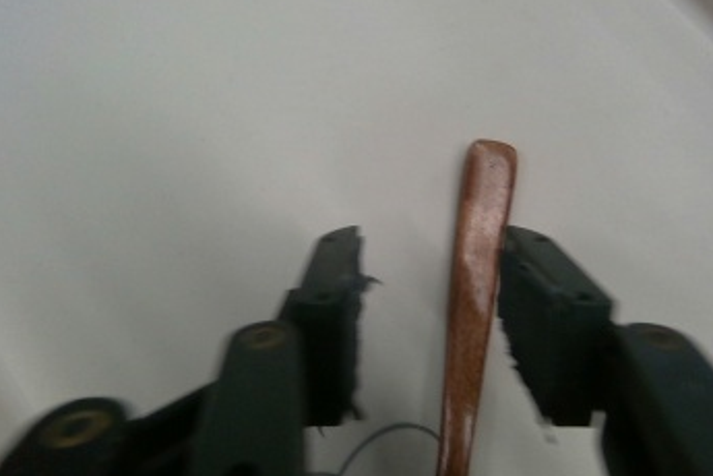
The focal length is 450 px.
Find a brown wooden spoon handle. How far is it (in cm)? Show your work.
Location: (478, 301)
Endpoints: (449, 310), (492, 317)
Apparent span = √((492 − 449)² + (317 − 310)²) = 44 px
Actual span ≈ 1.3 cm
Depth = focal length × actual span ÷ apparent span = 450 × 1.3 ÷ 44 = 13.3 cm
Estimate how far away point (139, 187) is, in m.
0.153
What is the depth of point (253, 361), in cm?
6.5
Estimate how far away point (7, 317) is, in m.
0.150
